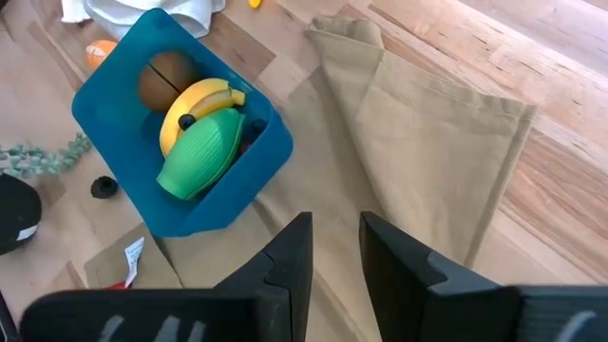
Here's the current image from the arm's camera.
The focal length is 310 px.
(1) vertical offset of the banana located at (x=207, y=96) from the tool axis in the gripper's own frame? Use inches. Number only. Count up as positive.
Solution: 0.8
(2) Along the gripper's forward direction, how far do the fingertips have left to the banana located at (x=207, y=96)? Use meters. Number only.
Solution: 0.192
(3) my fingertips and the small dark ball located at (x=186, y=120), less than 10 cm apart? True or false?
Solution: false
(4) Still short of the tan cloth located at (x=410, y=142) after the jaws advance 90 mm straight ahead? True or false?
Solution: true
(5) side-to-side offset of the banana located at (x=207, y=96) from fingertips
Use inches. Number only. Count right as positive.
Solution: -4.1
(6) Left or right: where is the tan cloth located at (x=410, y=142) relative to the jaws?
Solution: right
